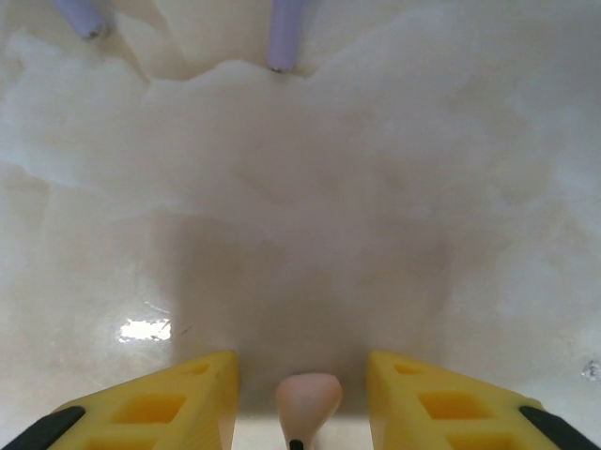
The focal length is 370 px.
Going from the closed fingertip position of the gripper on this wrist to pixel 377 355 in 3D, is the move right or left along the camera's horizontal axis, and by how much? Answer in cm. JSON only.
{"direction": "right", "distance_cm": 1.7}

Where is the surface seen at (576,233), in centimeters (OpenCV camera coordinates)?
(6.5, 0.1, 8.6)

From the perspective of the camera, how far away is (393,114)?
0.264 ft

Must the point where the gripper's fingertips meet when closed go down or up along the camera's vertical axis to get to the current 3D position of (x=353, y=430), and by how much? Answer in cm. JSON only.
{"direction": "down", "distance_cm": 1.8}

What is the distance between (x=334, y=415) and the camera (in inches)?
3.81

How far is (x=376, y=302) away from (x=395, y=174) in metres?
0.031

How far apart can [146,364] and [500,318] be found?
0.090m

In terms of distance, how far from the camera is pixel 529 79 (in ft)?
0.260

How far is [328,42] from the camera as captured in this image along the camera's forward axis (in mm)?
77

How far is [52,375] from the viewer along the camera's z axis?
0.093 metres

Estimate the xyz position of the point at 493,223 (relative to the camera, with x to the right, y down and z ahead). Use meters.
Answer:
(0.045, -0.001, 0.086)

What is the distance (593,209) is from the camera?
85 millimetres

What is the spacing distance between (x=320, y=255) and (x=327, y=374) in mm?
30

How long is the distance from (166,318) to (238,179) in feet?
0.127

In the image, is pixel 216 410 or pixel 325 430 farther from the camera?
pixel 325 430

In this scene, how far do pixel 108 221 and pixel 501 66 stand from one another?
94 millimetres

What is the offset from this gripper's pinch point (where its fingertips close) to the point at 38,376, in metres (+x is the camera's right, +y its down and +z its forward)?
(-0.068, 0.002, 0.000)

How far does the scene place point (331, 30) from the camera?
0.252ft

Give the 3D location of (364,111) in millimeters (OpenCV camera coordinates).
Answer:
(14, -26, 80)

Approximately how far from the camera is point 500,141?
8.2 cm

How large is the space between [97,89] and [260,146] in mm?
37

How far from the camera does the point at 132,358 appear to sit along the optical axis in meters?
0.093

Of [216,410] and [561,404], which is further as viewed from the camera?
[561,404]

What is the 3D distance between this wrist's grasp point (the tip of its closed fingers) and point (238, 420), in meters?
0.023
